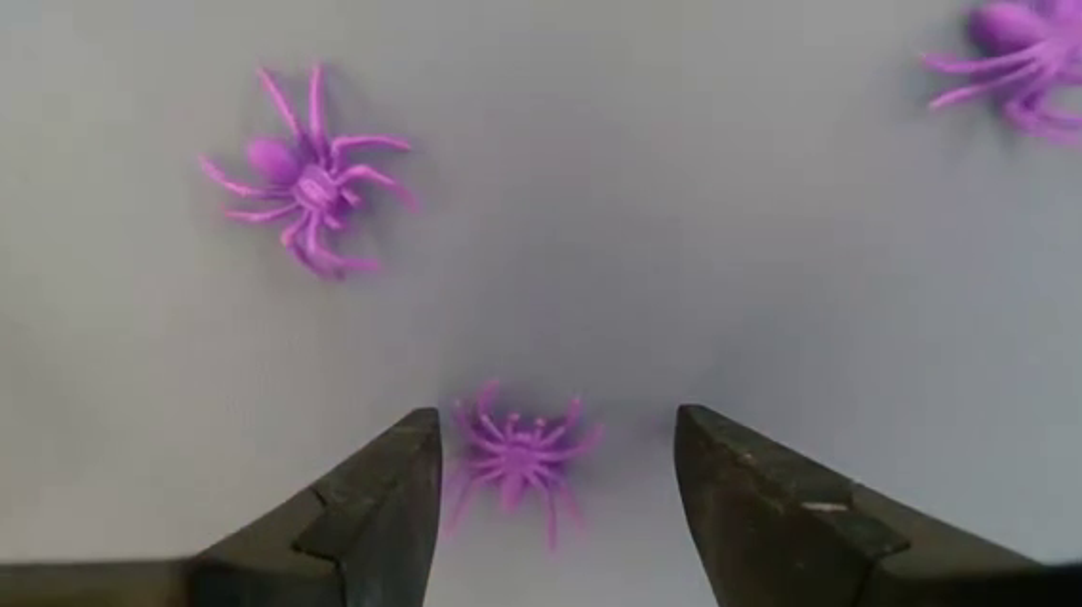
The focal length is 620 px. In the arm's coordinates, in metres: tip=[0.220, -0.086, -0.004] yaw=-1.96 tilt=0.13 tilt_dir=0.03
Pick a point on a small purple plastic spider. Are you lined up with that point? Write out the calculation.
Small purple plastic spider: pixel (1035, 37)
Spot straight below the gripper: (554, 445)
Offset right in the image ≈ 0.067 m
Offset up in the image ≈ 0.065 m
Image right, in the arm's axes = (cos(yaw), sin(yaw)) = (cos(-1.96), sin(-1.96)) = (-0.379, -0.925)
Image up, in the arm's axes = (-sin(yaw), cos(yaw)) = (0.925, -0.379)
Move = offset right * image right + offset up * image up = 0.067 * (-0.379, -0.925) + 0.065 * (0.925, -0.379) = (0.035, -0.087) m
Target = tip + move = (0.220, -0.086) + (0.035, -0.087) = (0.255, -0.173) m
Length of the move = sqrt(0.035^2 + (-0.087)^2) = 0.094 m
Lined up (within 0.02 m)? 0.094 >= 0.02, so no
